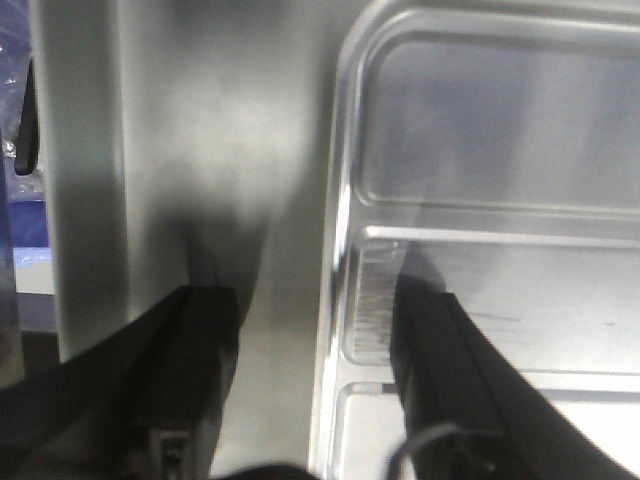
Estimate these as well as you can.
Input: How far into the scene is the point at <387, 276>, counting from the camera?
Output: 0.127m.
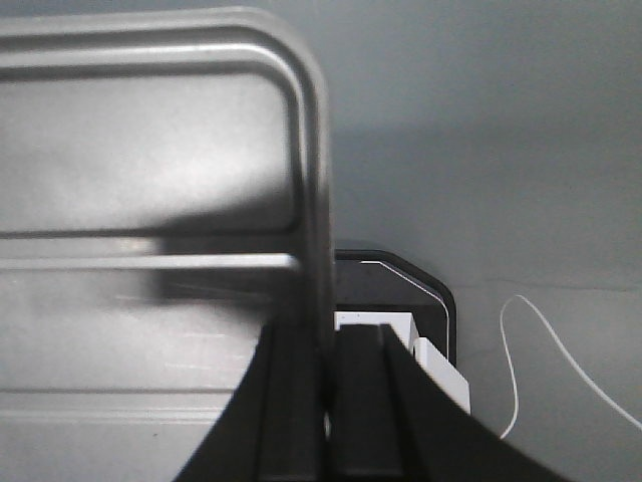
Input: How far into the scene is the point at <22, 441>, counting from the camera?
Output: 0.159m.
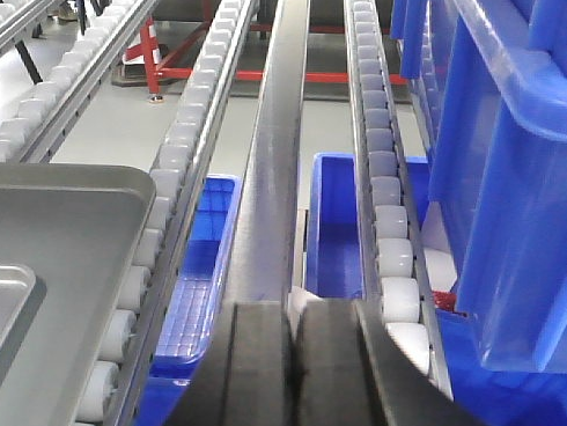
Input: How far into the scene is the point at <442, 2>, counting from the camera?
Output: 0.451m.
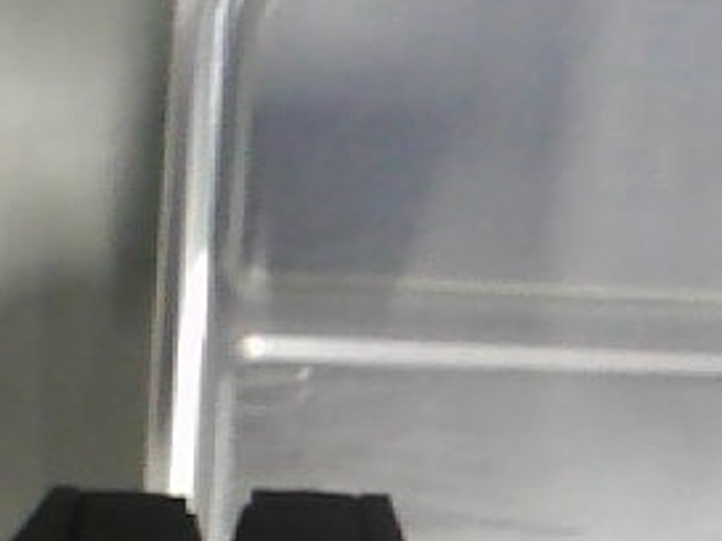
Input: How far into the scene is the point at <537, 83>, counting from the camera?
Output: 0.160m.
